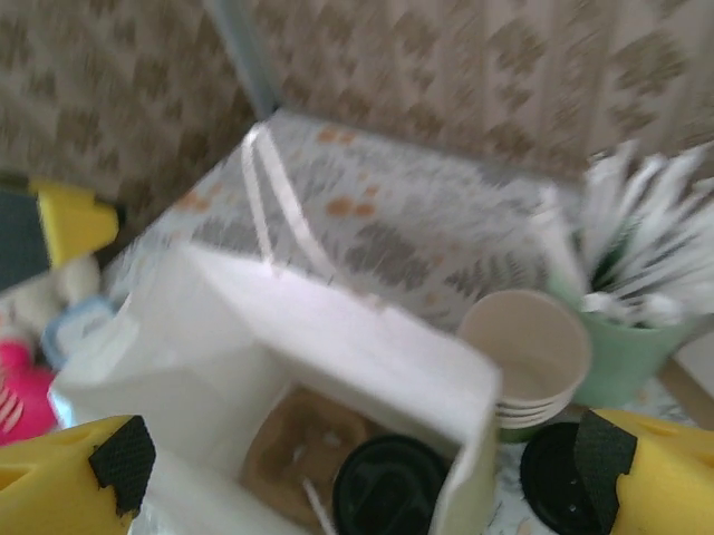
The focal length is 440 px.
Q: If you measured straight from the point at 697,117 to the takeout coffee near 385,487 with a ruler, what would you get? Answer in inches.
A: roughly 19.1 inches
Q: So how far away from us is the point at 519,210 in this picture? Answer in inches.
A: roughly 22.6 inches
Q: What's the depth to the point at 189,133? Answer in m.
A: roughly 0.790 meters
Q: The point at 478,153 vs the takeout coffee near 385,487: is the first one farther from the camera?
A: yes
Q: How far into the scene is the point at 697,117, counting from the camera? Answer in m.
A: roughly 0.455 meters
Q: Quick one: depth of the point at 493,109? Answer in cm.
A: roughly 60.0 centimeters
